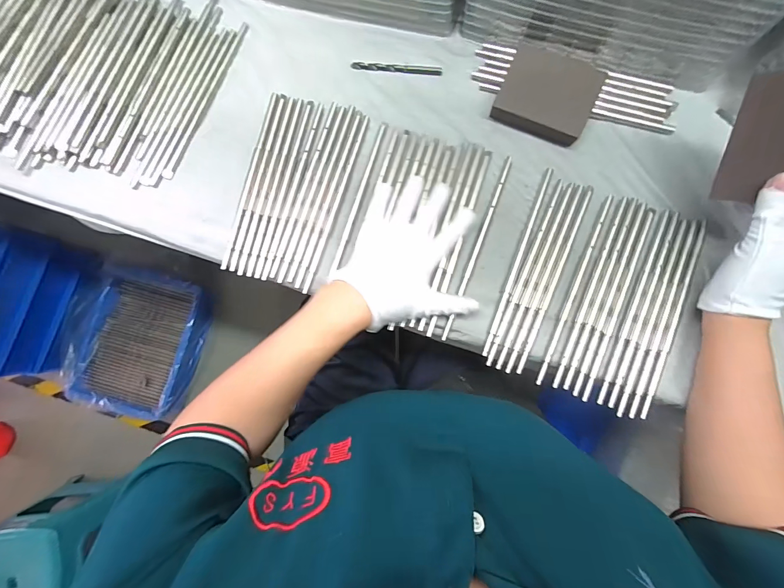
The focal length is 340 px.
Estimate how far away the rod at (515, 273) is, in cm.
35.1
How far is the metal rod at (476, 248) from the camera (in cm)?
35.4
